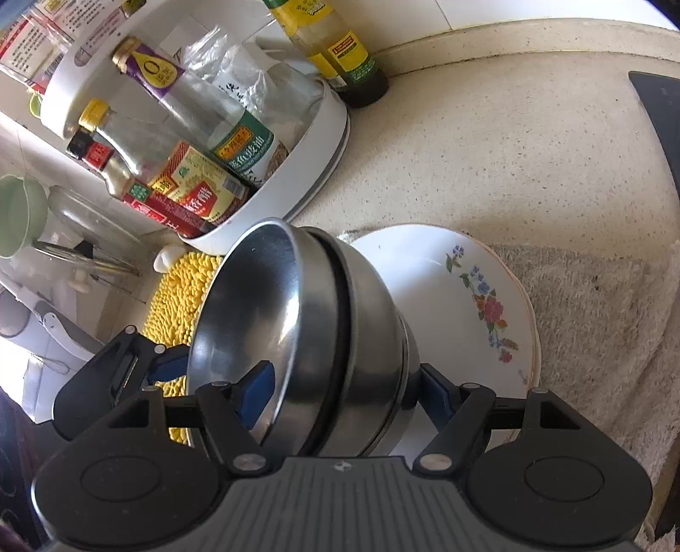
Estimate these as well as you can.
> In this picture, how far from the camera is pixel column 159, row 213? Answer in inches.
13.0 in
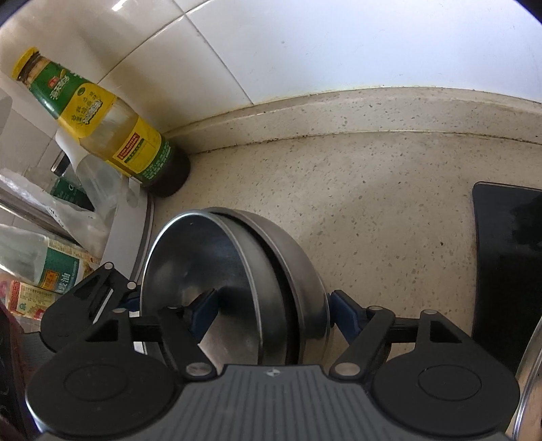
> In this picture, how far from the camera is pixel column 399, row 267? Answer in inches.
6.6 in
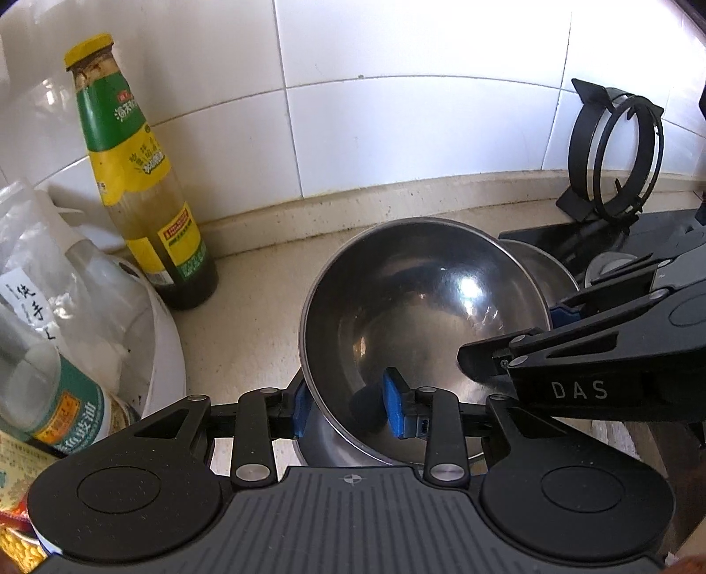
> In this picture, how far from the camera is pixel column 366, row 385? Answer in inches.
6.1 in
